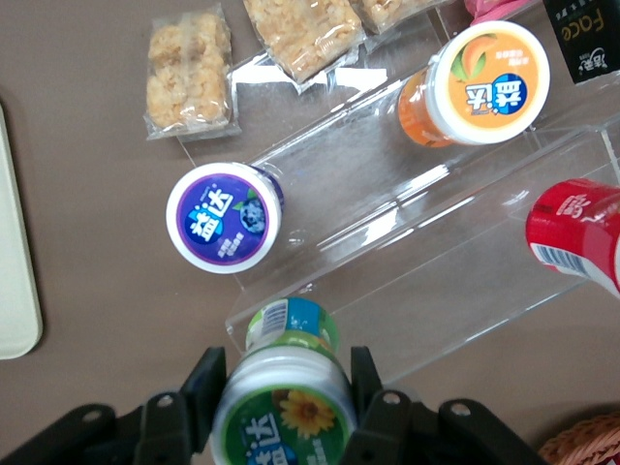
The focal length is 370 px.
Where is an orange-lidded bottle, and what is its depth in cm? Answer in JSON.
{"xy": [481, 84], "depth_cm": 17.2}
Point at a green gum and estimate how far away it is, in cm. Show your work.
Pixel: (282, 412)
Edge pixels: (230, 381), (348, 381)
Size in the image = 348 - 230 = 118 px
True size ≈ 4.3 cm
Depth = focal length * true size / size in the image = 370 * 4.3 / 118 = 13.5 cm
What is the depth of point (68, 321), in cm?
36.9
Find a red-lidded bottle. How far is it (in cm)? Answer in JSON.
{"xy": [577, 236], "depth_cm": 16.3}
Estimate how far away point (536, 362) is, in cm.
37.6
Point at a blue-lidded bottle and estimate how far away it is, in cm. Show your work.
Pixel: (226, 216)
Edge pixels: (166, 218), (281, 218)
Size in the image = 281 - 166 = 115 px
True size ≈ 5.6 cm
Depth = focal length * true size / size in the image = 370 * 5.6 / 115 = 18.0 cm
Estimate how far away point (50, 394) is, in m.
0.380
